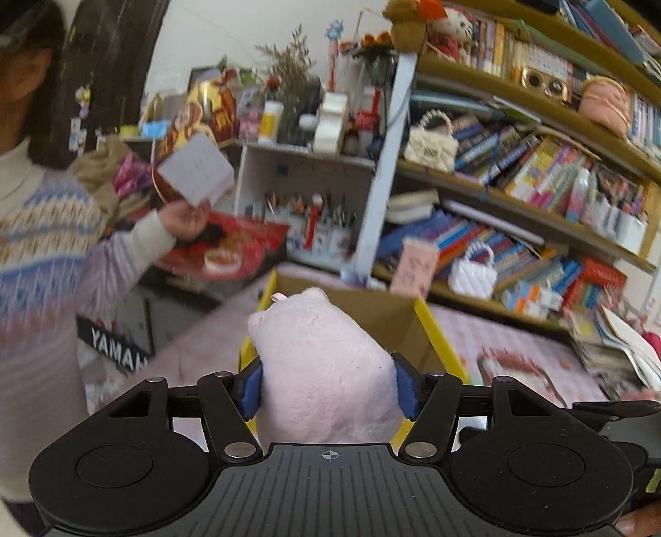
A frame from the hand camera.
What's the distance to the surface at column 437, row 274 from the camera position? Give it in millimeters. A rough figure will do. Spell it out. eight hundred sixteen millimetres
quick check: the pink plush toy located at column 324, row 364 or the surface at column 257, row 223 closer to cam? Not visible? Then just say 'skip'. the pink plush toy located at column 324, row 364
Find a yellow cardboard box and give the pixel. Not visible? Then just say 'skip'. column 440, row 337
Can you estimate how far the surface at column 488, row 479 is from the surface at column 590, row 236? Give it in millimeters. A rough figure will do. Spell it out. nine hundred three millimetres
